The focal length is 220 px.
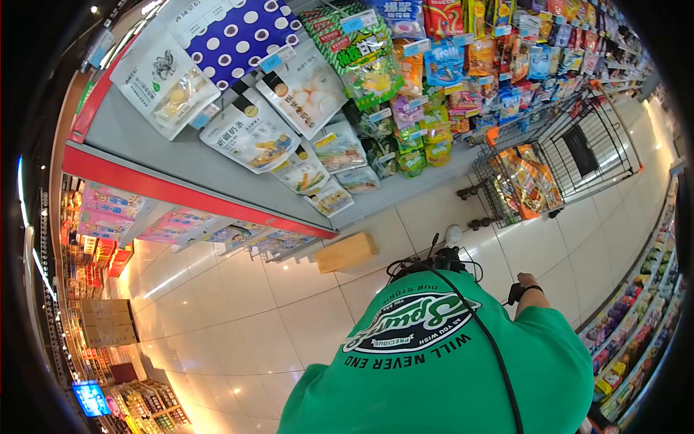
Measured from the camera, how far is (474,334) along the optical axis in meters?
0.23

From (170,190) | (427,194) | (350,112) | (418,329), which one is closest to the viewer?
(418,329)

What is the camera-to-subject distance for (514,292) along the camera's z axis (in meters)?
0.46

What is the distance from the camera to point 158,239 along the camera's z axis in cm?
67.2

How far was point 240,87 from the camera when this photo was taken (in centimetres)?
47.9

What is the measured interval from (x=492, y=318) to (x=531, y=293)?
30.5cm

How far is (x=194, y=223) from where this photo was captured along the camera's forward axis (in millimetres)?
673

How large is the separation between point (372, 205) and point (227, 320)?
5.698 ft

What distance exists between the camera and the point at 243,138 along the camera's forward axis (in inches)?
22.54

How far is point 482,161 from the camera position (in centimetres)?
84.1

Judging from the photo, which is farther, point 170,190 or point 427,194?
point 427,194

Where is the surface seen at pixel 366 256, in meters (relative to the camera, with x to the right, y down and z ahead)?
(0.070, 0.197, 1.349)

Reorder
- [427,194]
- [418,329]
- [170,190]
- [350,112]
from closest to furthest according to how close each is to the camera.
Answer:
[418,329] → [170,190] → [350,112] → [427,194]

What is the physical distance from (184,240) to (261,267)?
990 millimetres

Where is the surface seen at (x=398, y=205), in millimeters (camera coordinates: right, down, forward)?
(285, -122, 1413)

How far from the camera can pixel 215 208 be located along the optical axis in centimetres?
63.2

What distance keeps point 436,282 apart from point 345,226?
1.09 metres

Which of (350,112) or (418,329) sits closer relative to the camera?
(418,329)

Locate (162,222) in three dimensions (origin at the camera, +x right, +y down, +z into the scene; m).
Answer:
(-0.676, -0.008, 0.565)

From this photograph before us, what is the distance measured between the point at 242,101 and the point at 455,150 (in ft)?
3.95

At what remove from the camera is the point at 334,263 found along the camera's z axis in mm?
1346

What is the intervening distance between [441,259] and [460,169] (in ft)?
3.19
